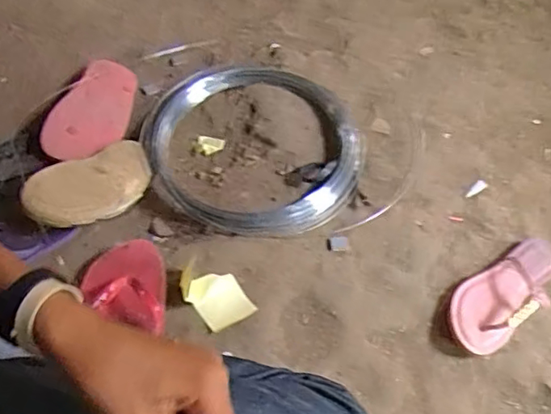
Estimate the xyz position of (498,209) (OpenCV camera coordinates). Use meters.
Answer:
(0.351, 0.004, 0.885)

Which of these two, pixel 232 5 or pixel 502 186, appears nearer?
pixel 502 186

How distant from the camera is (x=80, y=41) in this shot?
42.85 inches

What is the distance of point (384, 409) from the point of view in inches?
27.76

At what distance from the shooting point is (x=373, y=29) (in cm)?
109.3

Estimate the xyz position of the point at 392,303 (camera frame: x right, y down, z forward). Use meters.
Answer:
(0.161, 0.133, 0.776)

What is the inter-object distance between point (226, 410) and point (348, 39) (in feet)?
2.882

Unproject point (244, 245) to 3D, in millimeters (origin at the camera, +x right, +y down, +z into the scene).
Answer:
(-45, 56, 821)

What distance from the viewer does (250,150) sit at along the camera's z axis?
94.1 centimetres

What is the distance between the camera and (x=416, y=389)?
28.29 inches

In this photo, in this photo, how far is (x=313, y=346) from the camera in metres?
0.740

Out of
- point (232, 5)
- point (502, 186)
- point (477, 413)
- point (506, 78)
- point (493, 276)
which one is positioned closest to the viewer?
point (477, 413)

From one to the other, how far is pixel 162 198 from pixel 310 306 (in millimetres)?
293

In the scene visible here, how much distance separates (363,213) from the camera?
0.857m

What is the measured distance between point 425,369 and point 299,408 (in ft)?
0.892

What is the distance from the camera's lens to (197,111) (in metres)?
1.025

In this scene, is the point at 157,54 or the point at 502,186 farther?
the point at 157,54

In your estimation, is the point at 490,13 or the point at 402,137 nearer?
the point at 402,137

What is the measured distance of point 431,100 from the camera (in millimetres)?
1006

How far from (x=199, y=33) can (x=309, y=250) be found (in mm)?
568

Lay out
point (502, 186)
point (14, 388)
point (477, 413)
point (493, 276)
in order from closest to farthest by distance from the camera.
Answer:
point (14, 388), point (477, 413), point (493, 276), point (502, 186)

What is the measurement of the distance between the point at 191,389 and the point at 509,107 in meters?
0.868

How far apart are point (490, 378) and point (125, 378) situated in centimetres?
55.6
